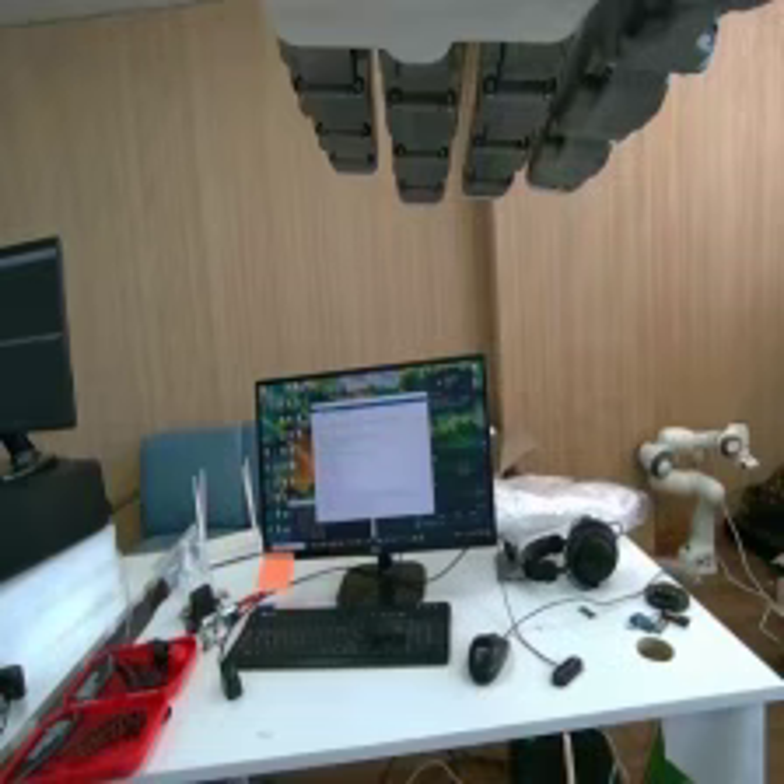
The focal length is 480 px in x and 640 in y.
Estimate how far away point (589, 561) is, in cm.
103.6
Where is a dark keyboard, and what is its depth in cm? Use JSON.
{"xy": [334, 638], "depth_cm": 96.3}
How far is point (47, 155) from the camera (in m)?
2.79
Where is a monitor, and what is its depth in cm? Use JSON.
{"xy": [383, 463], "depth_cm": 110.6}
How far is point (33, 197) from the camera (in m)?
2.80
